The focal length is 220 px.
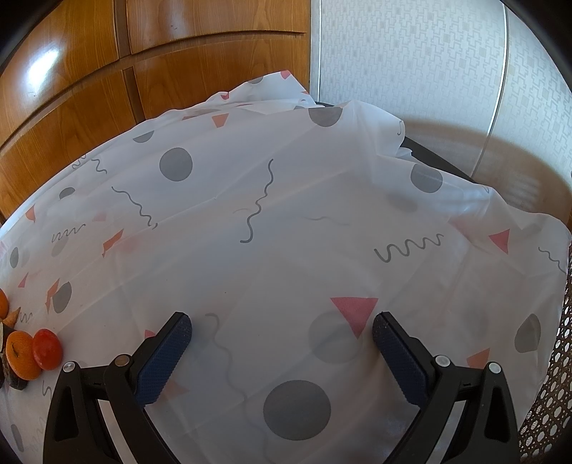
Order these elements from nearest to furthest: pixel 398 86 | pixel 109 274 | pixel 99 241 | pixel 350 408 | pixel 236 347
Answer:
pixel 350 408 < pixel 236 347 < pixel 109 274 < pixel 99 241 < pixel 398 86

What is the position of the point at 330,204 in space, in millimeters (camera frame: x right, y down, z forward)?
(37, -33, 159)

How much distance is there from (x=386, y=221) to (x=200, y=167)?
0.15 meters

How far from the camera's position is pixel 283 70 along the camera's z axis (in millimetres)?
357

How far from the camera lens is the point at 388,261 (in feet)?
0.42

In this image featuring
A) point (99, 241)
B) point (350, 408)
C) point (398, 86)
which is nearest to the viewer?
point (350, 408)

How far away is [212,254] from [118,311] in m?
0.07

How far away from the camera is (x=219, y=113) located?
0.24 meters

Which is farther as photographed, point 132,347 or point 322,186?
point 322,186

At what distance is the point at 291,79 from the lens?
10.56 inches

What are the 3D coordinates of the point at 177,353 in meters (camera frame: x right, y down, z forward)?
(-0.048, 0.048, 0.086)

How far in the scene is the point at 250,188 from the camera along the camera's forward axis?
0.562 ft

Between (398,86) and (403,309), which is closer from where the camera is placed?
(403,309)

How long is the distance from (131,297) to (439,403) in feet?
0.52

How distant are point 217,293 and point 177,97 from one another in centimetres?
37.0

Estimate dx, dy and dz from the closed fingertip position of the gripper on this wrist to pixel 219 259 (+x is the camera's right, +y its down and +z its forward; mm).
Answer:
(-39, -30, 2)

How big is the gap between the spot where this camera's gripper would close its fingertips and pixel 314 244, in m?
0.04

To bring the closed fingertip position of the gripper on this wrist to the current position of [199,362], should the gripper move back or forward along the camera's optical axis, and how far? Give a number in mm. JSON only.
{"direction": "back", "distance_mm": 36}

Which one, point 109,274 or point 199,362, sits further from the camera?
point 109,274

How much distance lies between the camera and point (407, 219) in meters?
0.15

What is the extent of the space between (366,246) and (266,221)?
0.07m

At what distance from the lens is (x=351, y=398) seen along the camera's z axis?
80 millimetres

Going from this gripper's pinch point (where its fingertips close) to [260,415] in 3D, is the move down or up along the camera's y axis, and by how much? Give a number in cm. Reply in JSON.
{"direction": "down", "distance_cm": 3.8}

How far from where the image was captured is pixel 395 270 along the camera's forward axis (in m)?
0.12

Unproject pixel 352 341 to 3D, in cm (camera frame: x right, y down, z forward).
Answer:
(3.6, 4.6, 9.9)

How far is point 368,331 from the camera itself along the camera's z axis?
0.334ft

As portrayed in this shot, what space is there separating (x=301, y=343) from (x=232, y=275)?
0.06 m
